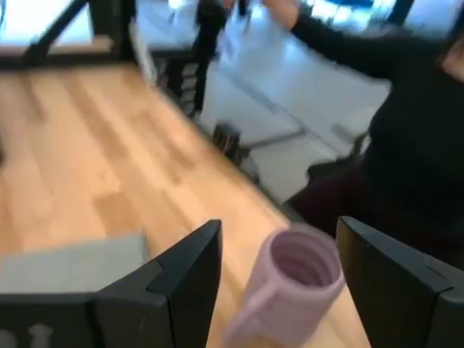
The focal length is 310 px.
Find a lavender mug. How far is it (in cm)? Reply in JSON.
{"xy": [307, 255], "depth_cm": 33.1}
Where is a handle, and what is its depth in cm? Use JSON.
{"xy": [239, 325], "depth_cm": 27.1}
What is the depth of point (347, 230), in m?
0.097
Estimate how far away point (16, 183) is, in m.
0.460
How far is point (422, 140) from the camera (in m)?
0.603
